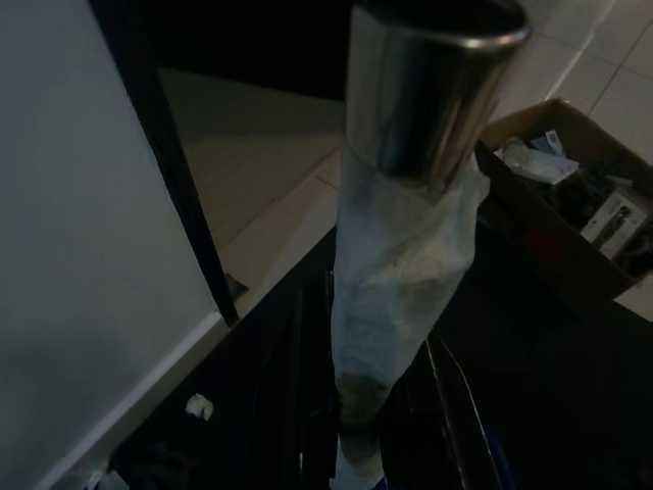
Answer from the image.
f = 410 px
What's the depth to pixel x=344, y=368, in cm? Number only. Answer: 6.2
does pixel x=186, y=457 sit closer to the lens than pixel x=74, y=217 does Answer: no
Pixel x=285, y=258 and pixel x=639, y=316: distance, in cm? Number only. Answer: 73.7
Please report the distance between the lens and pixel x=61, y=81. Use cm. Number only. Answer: 28.5
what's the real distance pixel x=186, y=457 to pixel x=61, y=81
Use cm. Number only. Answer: 57.2
